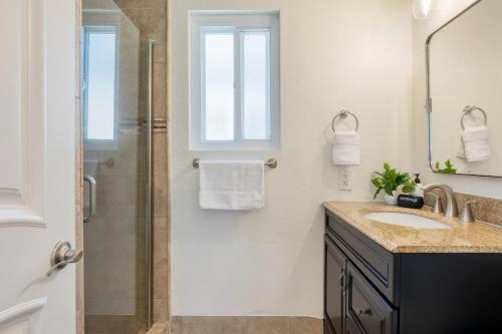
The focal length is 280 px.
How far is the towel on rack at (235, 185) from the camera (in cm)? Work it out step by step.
Edges: (198, 185), (264, 185)
Physical size ~ 37.6 cm
Size in pixels = 264 - 198 = 66 px
Depth = focal length * physical size / size in pixels = 280 * 37.6 / 66 = 159.5 cm
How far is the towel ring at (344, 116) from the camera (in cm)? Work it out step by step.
Edges: (331, 123), (359, 123)
Physical size ~ 16.7 cm
Size in pixels = 359 - 331 = 28 px
Depth = focal length * physical size / size in pixels = 280 * 16.7 / 28 = 167.0 cm
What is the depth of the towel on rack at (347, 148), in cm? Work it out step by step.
Edges: (346, 130), (346, 165)
Physical size ~ 19.4 cm
Size in pixels = 165 - 130 = 35 px
Depth = focal length * physical size / size in pixels = 280 * 19.4 / 35 = 155.2 cm
